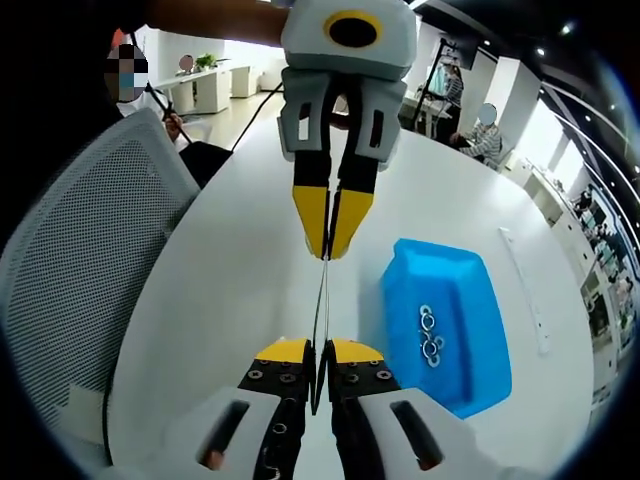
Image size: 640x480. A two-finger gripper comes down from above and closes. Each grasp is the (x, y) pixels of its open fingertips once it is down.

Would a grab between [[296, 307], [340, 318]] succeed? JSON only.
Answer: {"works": false, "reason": "slips"}

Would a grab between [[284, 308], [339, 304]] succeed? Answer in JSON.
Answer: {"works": false, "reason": "slips"}

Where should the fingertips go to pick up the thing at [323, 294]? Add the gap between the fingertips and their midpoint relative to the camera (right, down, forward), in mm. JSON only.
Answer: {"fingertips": [[302, 290], [342, 301]], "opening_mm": 39, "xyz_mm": [1, 48, 194]}

